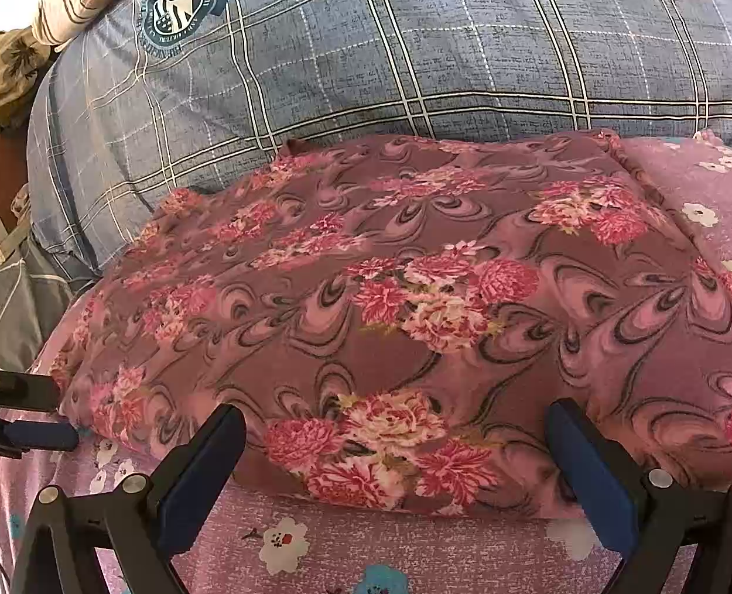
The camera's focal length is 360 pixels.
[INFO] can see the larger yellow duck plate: N.
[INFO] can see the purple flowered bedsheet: Y.
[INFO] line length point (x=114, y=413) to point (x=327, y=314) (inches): 5
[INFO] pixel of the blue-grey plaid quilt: (x=444, y=29)
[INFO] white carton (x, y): Not in view.
